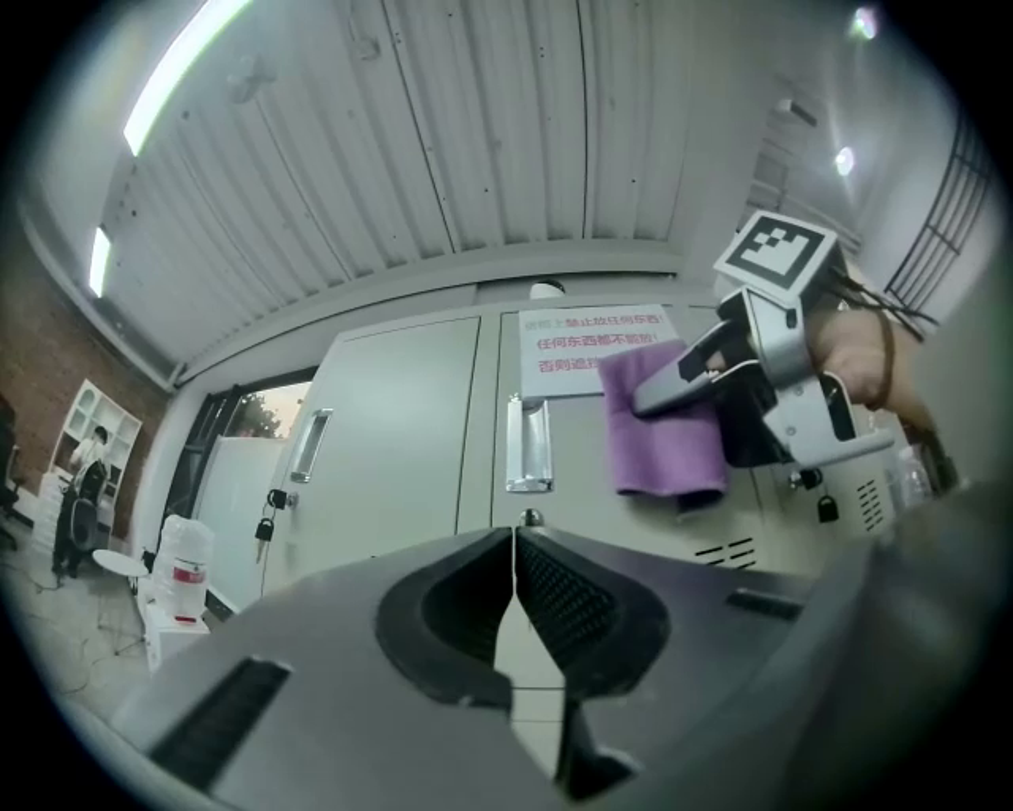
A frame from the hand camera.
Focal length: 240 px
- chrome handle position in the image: (x=527, y=444)
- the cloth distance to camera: 0.17 m
